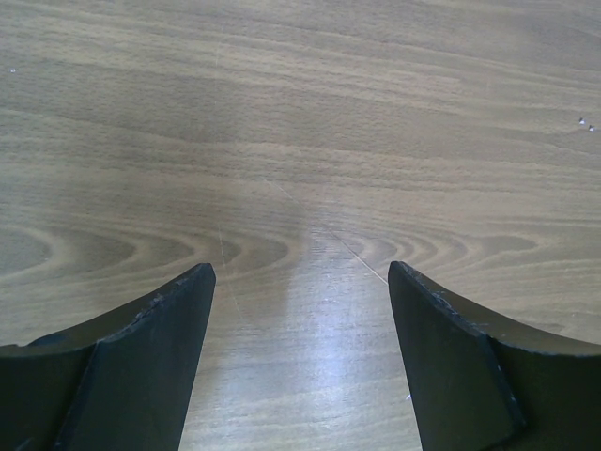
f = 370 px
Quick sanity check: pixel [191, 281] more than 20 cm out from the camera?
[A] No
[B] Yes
A

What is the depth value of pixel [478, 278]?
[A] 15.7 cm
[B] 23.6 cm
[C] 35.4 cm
B

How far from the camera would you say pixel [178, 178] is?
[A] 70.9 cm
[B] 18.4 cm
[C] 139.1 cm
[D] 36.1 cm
B

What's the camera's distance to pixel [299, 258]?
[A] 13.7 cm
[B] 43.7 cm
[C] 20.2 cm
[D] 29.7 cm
C

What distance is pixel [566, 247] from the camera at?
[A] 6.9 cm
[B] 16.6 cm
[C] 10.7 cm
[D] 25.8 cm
D

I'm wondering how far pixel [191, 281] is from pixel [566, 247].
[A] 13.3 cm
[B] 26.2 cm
B

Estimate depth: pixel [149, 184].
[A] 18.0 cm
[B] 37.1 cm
A

